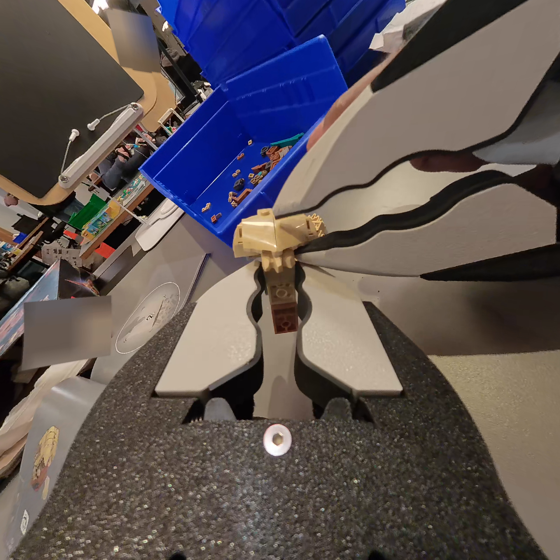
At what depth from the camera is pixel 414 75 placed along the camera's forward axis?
6.6 centimetres

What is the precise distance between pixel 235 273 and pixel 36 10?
25.19 inches

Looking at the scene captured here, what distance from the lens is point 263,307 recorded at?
0.224 meters

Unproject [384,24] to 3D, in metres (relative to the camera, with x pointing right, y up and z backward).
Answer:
(0.151, 0.368, -0.338)

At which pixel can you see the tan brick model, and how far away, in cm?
(269,236), 11.1 cm

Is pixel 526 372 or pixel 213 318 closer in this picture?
pixel 213 318

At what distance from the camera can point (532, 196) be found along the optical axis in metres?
0.072

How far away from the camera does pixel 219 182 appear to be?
0.456 m

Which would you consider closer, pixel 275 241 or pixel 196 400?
pixel 196 400

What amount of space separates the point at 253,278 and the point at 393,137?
0.074 meters

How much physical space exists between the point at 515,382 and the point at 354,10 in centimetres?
44.7

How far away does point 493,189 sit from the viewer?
0.074m

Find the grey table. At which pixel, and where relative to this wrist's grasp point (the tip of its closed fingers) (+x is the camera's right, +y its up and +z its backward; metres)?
(225,264), offset (-0.069, 0.011, -0.154)

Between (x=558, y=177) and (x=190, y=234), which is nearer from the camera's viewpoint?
(x=558, y=177)

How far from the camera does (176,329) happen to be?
0.269ft

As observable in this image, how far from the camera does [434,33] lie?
0.061 m

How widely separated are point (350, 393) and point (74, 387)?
1.102 feet

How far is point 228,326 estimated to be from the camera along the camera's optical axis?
0.273ft

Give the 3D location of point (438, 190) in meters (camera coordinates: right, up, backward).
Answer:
(0.127, 0.072, -0.189)
